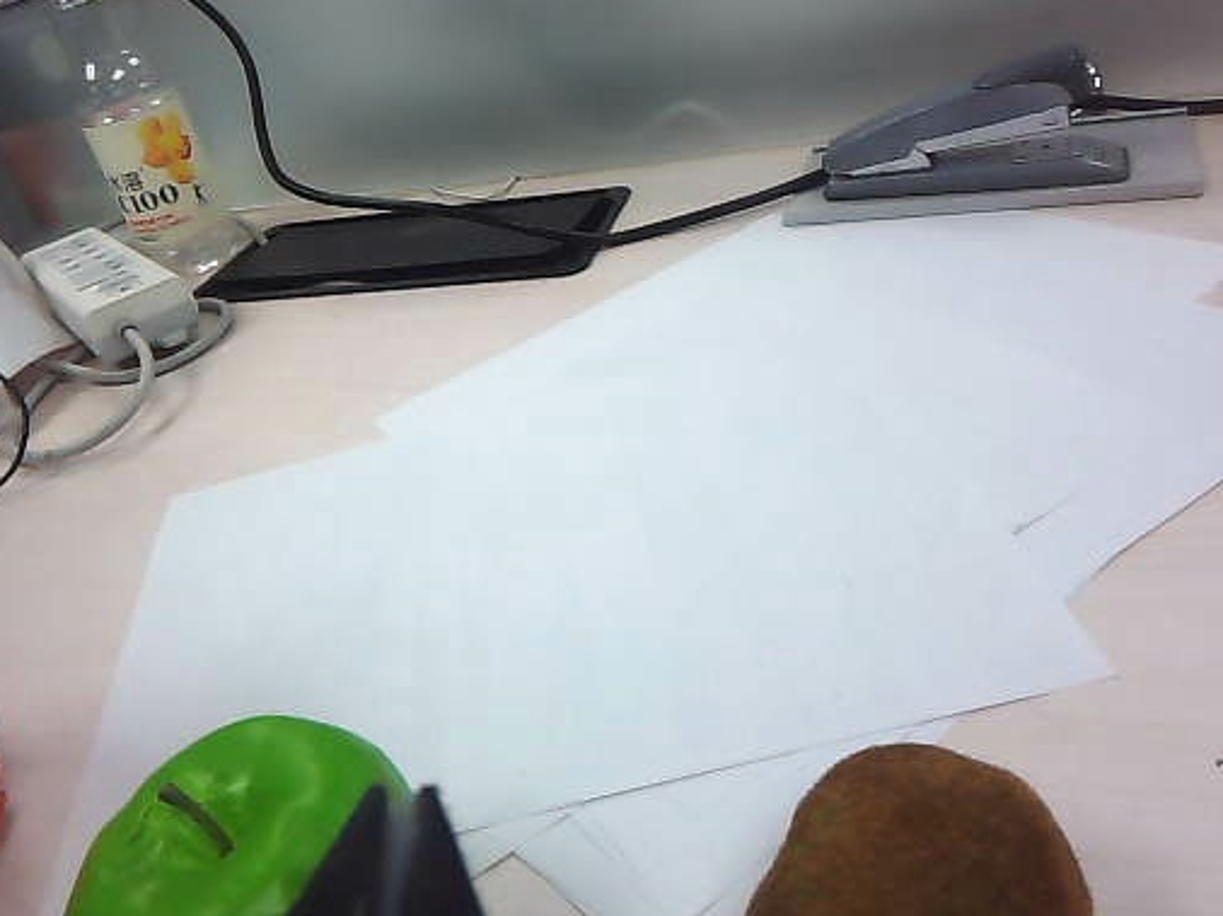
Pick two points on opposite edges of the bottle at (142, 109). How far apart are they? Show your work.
Real size ≈ 6.3 cm
Opposite edges: (86, 136), (178, 92)
Size in pixels = √((178 - 86)² + (136 - 92)²) = 102 px
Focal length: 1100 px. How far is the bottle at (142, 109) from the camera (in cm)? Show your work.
Distance from the camera = focal length · real size / size in pixels = 1100 · 6.3 / 102 = 67.9 cm
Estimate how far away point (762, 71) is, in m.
0.644
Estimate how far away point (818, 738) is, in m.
0.292
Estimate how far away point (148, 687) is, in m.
0.380
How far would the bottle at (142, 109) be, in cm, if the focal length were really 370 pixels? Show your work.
Distance from the camera = focal length · real size / size in pixels = 370 · 6.3 / 102 = 22.9 cm
